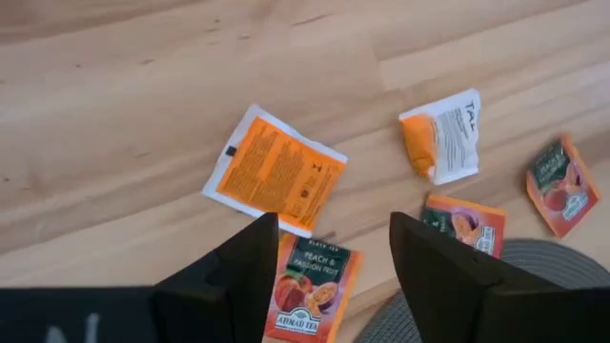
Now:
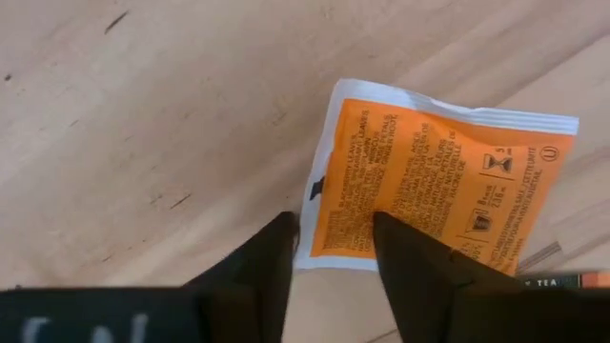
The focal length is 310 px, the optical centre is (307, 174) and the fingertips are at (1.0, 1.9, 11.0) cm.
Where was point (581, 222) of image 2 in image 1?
[345, 223]
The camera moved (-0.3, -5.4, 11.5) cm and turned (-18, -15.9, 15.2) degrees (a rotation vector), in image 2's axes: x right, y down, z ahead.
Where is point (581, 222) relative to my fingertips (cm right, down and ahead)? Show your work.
In image 1: (345, 223)
Lens distortion: small
Corrected for the turn = (345, 223) rotated by (18, 15.9, -15.2) degrees = (437, 100)
Disparity in x = 437 - 581 = -144 px
Pixels from centre = 437 - 307 = 130 px
Depth = (focal length * move right - pixels from centre * move ahead) / disparity = (310 * (-0.3) - 130 * 11.5) / (-144) = (-93 - 1495) / (-144) = -1588 / (-144) = 11.0 cm
Right of the camera: about 9.9 cm
Down from the camera: about 1.7 cm
Offset = (right, down, depth) - fingertips = (9.9, 1.7, 11.0) - (1.0, 1.9, 11.0) = (8.9, -0.2, 0.0) cm
Would closing now pinch that exact spot? no
